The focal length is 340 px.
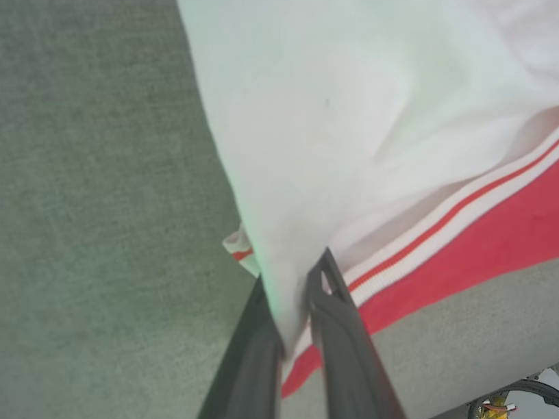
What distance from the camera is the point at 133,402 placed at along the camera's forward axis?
6.06 inches

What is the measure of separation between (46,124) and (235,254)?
7.8 cm

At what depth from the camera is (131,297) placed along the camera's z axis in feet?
0.442

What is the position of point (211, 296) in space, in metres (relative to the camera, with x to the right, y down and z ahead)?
(-0.028, 0.036, 0.141)

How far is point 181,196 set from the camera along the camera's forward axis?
4.94 inches

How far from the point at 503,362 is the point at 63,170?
266mm

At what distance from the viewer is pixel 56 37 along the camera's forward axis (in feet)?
0.344

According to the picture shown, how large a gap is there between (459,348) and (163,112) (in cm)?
20.2

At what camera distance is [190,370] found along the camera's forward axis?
6.00 inches

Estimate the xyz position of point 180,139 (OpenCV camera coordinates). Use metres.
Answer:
(-0.035, -0.024, 0.119)

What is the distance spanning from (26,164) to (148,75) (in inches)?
1.96

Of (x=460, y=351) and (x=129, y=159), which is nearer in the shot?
(x=129, y=159)

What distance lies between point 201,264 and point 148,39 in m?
0.082

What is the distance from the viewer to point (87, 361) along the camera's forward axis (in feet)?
0.465

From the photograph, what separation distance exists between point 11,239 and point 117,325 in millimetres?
49

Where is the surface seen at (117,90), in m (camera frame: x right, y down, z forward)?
(-0.053, -0.039, 0.112)

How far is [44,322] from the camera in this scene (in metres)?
0.132

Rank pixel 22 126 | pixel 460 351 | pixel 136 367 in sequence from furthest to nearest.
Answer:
pixel 460 351 > pixel 136 367 > pixel 22 126

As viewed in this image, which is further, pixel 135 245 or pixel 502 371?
pixel 502 371

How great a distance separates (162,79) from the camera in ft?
0.371

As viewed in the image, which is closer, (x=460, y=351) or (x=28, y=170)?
(x=28, y=170)

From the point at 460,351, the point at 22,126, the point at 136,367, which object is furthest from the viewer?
the point at 460,351

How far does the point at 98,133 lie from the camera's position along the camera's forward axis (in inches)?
4.52
